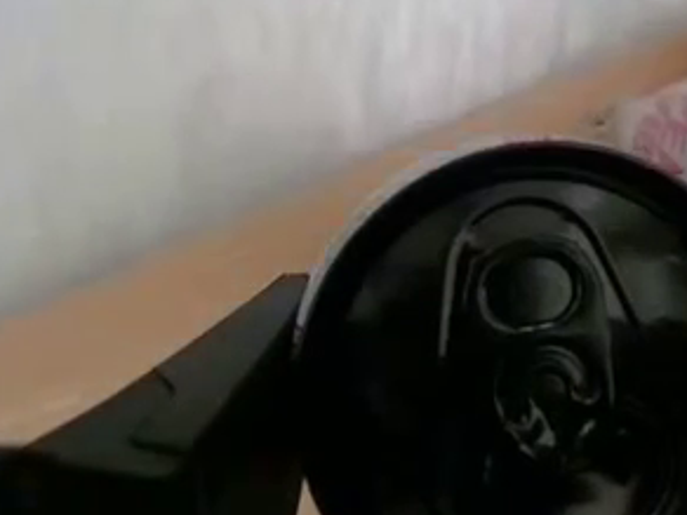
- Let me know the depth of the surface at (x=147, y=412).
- 7.2 cm, roughly.
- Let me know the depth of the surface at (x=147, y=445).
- 6.7 cm, roughly.
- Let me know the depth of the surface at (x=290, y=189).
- 29.3 cm, roughly.
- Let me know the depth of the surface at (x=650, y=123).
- 20.8 cm, roughly.
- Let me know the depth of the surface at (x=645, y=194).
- 8.8 cm, roughly.
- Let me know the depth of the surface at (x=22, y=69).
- 28.5 cm, roughly.
